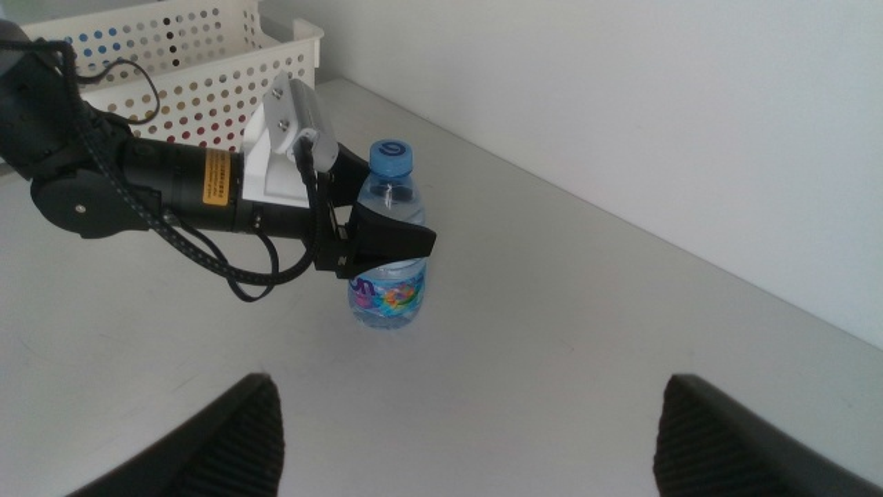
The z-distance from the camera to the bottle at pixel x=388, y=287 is 48 centimeters.
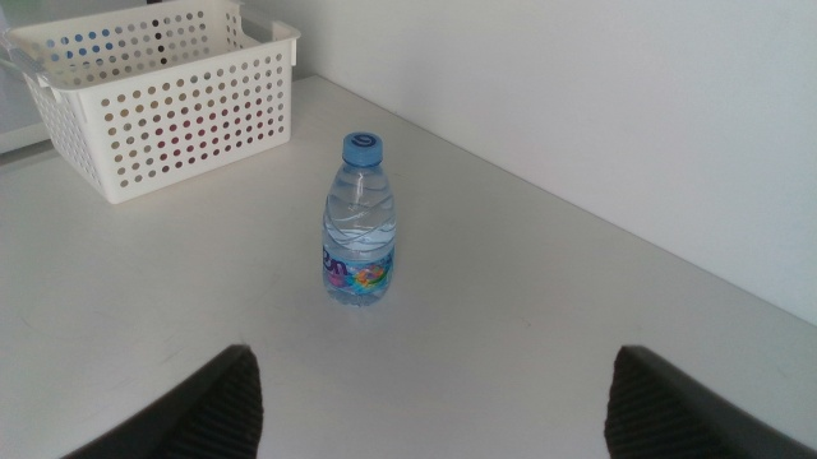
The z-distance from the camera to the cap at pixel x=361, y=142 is 44 centimeters.
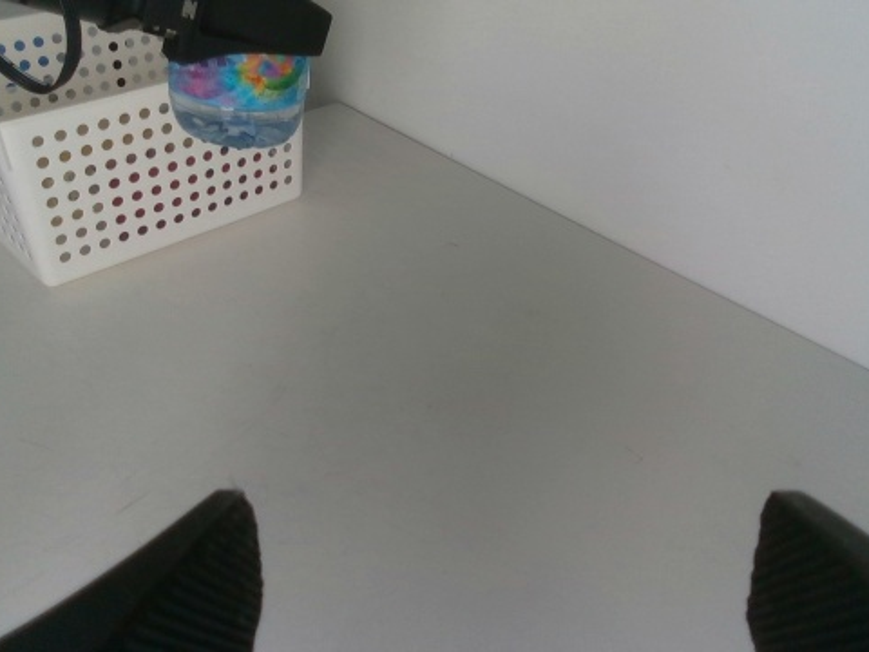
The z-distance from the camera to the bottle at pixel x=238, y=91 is 37 centimeters.
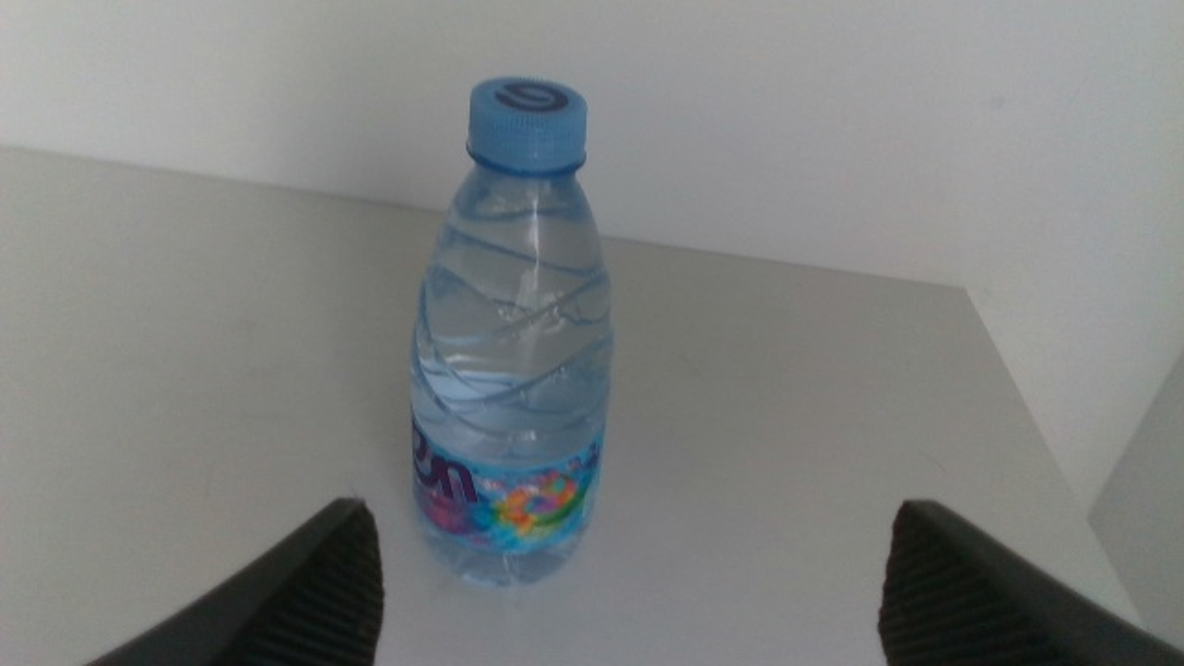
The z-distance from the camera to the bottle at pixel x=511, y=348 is 24 centimeters.
